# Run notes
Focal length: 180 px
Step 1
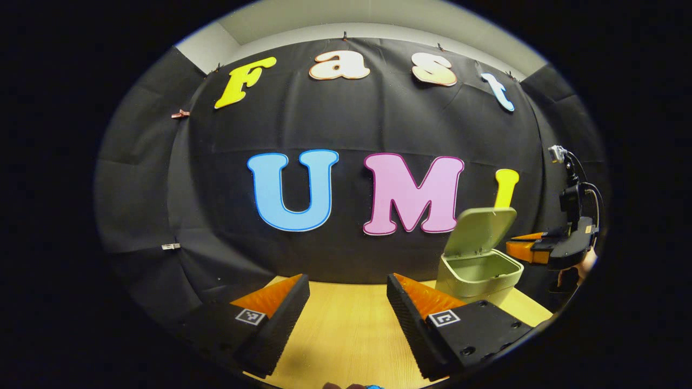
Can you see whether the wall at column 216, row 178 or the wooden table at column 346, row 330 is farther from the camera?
the wall

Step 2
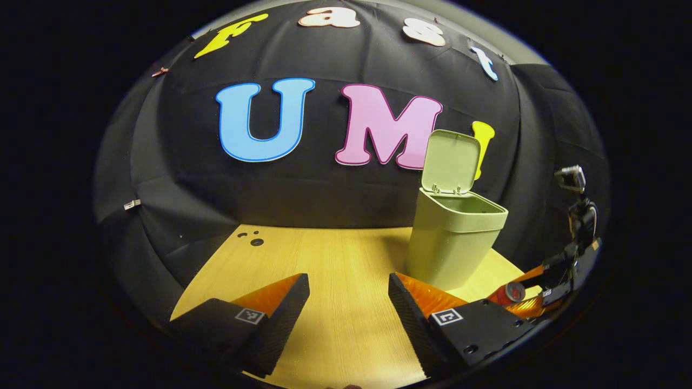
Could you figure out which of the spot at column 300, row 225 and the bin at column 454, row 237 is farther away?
the spot at column 300, row 225

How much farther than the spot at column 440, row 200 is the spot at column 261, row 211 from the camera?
13.5 cm

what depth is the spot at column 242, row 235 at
60.1 cm

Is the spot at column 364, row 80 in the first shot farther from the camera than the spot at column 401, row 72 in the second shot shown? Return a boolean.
true

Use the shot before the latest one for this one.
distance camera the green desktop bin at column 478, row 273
39.8 cm

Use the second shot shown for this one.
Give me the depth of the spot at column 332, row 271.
47.6 cm

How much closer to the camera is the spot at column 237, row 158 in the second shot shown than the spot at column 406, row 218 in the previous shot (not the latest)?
10.1 cm

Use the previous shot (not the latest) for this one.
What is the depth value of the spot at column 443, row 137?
51.7 cm

